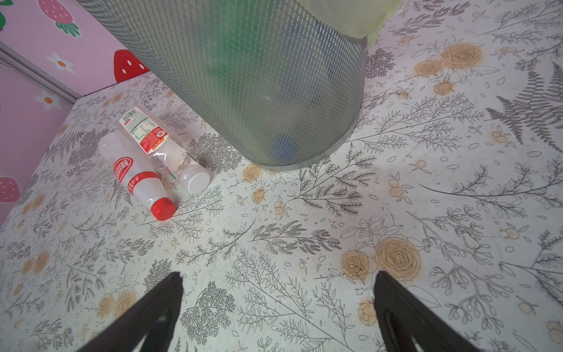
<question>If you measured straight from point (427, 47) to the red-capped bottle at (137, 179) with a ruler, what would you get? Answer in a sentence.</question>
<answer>The vector from point (427, 47) to the red-capped bottle at (137, 179) has a length of 47.8 cm.</answer>
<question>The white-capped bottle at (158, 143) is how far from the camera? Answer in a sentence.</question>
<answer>The camera is separated from the white-capped bottle at (158, 143) by 31.0 cm.</answer>
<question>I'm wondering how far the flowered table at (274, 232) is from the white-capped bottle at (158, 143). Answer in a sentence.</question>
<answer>The segment joining the white-capped bottle at (158, 143) and the flowered table at (274, 232) has a length of 22.3 cm.</answer>
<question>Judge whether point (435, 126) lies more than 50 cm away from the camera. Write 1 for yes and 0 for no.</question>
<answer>0</answer>
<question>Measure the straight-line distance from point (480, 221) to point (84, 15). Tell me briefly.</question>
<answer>Between point (480, 221) and point (84, 15), the distance is 84.3 cm.</answer>
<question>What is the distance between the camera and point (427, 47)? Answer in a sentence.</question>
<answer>From the viewpoint of this photo, point (427, 47) is 28.6 cm away.</answer>
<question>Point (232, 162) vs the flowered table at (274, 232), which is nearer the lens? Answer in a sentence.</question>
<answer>The nearer to the camera, of point (232, 162) and the flowered table at (274, 232), is the flowered table at (274, 232).</answer>
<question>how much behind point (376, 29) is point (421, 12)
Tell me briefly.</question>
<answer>The range offset of point (421, 12) beyond point (376, 29) is 17.1 cm.</answer>
